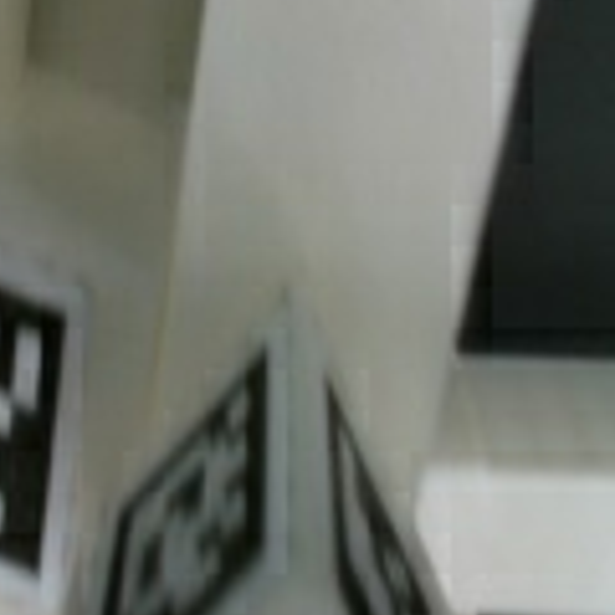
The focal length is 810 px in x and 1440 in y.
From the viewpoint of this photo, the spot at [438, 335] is 90 mm away.
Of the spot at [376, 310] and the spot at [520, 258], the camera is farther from the spot at [520, 258].
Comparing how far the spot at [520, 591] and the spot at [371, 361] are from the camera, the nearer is the spot at [371, 361].
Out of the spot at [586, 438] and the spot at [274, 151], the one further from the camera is the spot at [586, 438].
